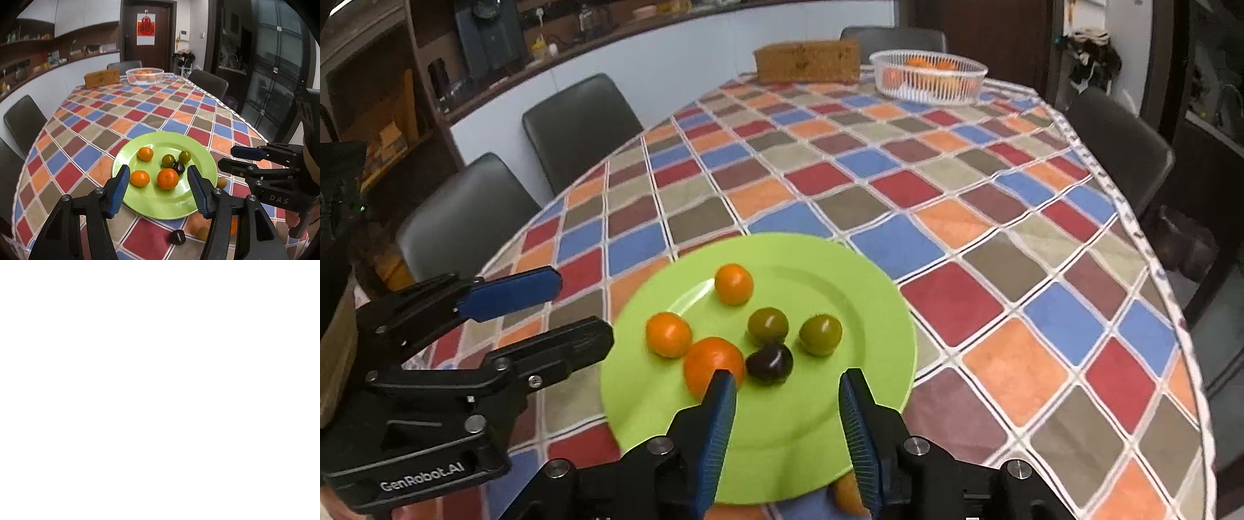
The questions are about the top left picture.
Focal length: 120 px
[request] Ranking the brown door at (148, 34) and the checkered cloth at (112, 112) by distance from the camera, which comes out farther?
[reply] brown door
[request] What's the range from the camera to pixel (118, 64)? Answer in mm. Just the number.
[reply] 1022
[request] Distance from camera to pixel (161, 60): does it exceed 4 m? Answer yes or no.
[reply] no
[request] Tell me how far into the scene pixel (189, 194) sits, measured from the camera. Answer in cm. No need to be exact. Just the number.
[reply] 21
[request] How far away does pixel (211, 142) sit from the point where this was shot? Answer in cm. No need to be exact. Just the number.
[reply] 34
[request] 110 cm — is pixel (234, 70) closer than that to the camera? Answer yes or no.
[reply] no
